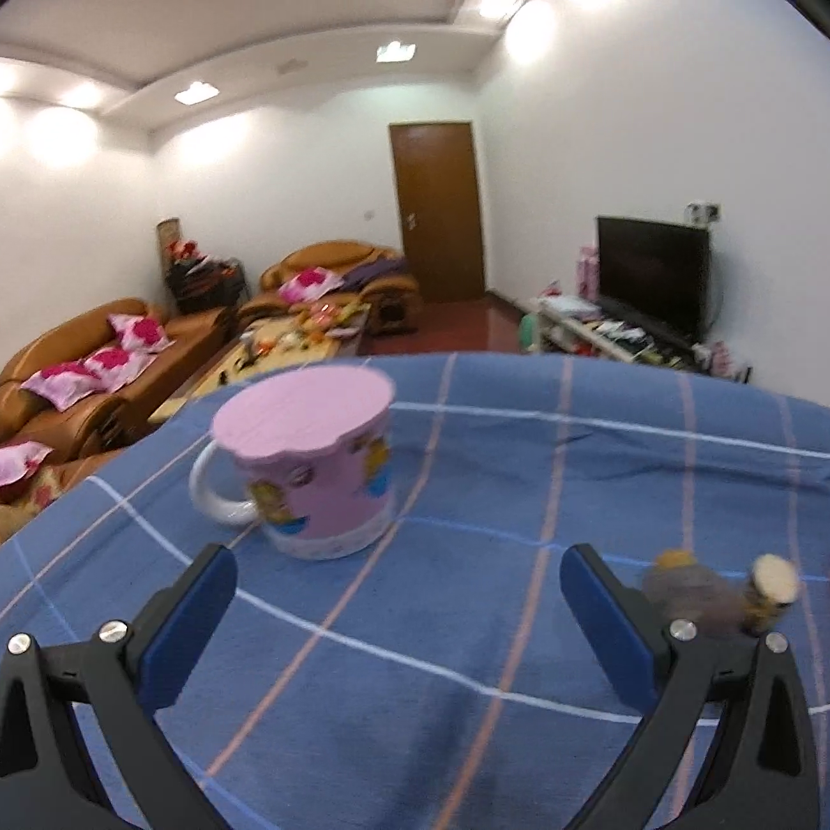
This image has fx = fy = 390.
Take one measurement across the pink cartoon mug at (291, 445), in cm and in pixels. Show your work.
Real span ≈ 11.3 cm
Edge pixels: (291, 371), (292, 556)
Span in pixels = √((292 − 291)² + (556 − 371)²) = 185 px
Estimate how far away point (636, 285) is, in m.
1.442
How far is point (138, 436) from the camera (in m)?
1.771
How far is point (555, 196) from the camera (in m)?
2.240
